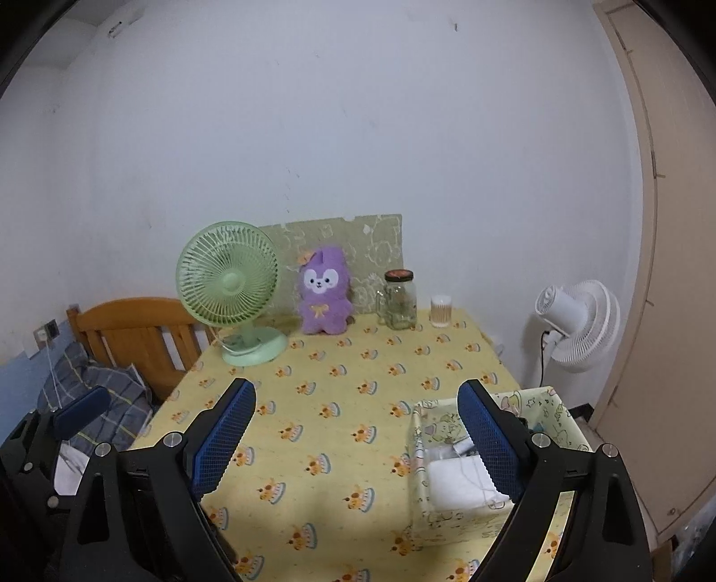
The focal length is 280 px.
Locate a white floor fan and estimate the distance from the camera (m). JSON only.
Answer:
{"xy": [578, 326], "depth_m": 0.595}

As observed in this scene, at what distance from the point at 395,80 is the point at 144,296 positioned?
106.3cm

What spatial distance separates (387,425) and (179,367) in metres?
0.866

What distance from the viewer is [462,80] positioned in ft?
1.758

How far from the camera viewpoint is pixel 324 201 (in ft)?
2.255

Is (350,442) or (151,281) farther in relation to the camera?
(151,281)

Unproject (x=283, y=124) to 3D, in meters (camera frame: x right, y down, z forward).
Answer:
(-0.192, -0.486, 0.602)

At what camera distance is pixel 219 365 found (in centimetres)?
58.5

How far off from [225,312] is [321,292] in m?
0.249

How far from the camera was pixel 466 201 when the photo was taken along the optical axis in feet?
2.224

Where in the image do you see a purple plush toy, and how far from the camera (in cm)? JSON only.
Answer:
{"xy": [323, 293], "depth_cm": 67.5}

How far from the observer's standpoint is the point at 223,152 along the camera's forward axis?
623 mm

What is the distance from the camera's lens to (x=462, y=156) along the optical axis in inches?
24.80

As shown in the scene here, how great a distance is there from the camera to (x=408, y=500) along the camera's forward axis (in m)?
0.274

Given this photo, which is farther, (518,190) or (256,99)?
(518,190)

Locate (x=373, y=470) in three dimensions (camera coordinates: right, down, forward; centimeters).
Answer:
(2.4, 21.9, 32.4)

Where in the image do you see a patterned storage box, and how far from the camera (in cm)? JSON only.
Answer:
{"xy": [554, 411], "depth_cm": 26.3}

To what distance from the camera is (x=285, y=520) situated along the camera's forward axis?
0.253m

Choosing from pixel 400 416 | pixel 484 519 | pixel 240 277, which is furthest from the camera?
pixel 240 277

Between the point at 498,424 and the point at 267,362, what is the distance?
0.580 meters
